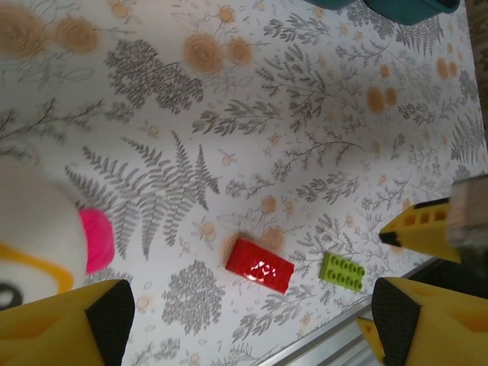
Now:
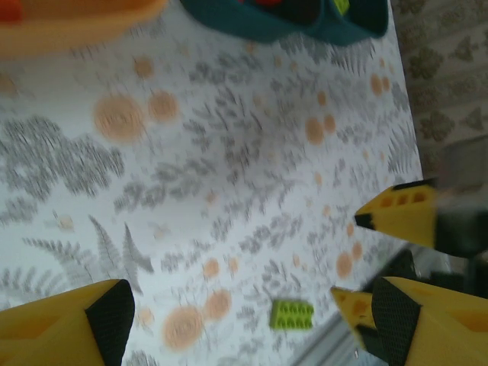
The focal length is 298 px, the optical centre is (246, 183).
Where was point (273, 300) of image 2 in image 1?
[324, 253]
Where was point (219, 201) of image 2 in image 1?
[282, 145]
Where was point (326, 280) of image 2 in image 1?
[378, 250]
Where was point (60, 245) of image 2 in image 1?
[147, 150]
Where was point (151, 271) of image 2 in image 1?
[217, 193]
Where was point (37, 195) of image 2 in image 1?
[135, 103]
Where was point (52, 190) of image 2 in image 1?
[146, 102]
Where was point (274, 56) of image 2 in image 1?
[341, 25]
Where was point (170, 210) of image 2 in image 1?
[238, 143]
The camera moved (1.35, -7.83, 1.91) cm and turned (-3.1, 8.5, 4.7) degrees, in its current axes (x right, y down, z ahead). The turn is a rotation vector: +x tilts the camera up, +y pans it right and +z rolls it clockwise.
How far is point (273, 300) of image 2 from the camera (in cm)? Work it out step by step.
Same point in image 1: (324, 253)
Lens distortion: small
Corrected for the turn = (324, 253) rotated by (3.1, -8.5, -4.7) degrees = (282, 230)
Parallax in y = 230 − 300 = -70 px
Pixels from centre = 230 − 183 = 47 px
Depth = (focal length × move down − pixels from centre × move ahead) / parallax = (298 × (-7.83) − 47 × 1.91) / (-70) = (-2333.34 − 89.77) / (-70) = -2423.11 / (-70) = 34.6 cm
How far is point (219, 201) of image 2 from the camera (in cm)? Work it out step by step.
Same point in image 1: (282, 145)
Lens distortion: small
Corrected for the turn = (282, 145) rotated by (3.1, -8.5, -4.7) degrees = (234, 128)
Parallax in y = 128 − 201 = -73 px
Pixels from centre = 128 − 183 = -55 px
Depth = (focal length × move down − pixels from centre × move ahead) / parallax = (298 × (-7.83) − (-55) × 1.91) / (-73) = (-2333.34 − (-105.05)) / (-73) = -2228.29 / (-73) = 30.5 cm
